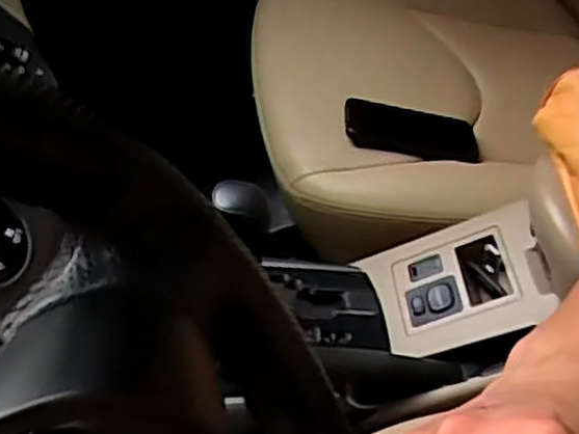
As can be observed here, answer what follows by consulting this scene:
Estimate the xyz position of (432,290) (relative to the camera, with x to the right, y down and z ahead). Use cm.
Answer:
(13.8, 7.1, 72.6)

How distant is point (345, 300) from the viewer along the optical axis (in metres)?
0.76

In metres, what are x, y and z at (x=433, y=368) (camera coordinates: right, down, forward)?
(0.130, 0.136, 0.676)

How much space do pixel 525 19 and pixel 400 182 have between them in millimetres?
571

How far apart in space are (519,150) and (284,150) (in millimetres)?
307

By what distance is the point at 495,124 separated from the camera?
39.74 inches

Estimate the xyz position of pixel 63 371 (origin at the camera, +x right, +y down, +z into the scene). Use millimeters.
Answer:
(-63, 43, 212)

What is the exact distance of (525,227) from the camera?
721mm

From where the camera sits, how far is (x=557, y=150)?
619 mm

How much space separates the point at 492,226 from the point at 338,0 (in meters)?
0.52

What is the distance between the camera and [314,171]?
843 mm

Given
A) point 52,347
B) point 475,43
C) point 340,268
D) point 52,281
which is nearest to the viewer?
point 52,347

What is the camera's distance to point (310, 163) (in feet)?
2.77

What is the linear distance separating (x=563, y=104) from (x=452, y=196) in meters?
0.21

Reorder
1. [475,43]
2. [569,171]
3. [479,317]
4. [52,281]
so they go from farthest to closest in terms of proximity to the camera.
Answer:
1. [475,43]
2. [479,317]
3. [569,171]
4. [52,281]

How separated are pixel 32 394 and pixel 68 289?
4.1 cm

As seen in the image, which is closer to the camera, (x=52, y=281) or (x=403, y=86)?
(x=52, y=281)

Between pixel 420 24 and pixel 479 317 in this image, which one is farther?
pixel 420 24

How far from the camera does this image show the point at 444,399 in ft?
2.19

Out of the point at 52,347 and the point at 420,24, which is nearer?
the point at 52,347

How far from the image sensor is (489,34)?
1134 mm

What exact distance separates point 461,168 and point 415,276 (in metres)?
0.17

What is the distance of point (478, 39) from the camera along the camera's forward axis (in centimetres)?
110.7
